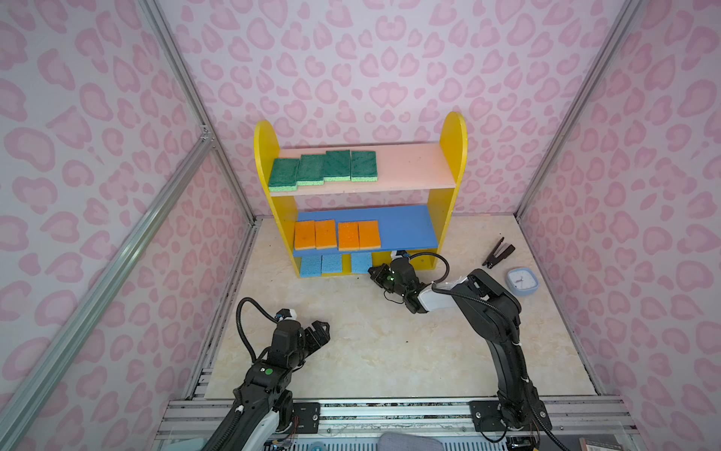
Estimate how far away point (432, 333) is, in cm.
90.1
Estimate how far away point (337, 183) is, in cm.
74.7
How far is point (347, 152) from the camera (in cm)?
80.2
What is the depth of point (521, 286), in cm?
96.7
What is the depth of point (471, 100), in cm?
90.2
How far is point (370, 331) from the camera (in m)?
0.905
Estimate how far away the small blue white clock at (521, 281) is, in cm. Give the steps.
Edge pixels: (521, 267), (521, 295)
True span ≈ 9.9 cm
Apparent span = 295 - 267 = 28 px
Focal length ≈ 280 px
Distance from the camera = focal length · true span / apparent span = 280 · 9.9 / 28 = 99.0 cm
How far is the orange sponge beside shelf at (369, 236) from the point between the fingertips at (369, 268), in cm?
12.4
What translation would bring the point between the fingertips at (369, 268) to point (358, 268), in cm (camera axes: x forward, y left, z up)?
-0.8, 4.0, 0.2
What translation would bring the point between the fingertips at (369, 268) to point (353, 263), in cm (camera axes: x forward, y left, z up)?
-0.6, 5.7, 2.1
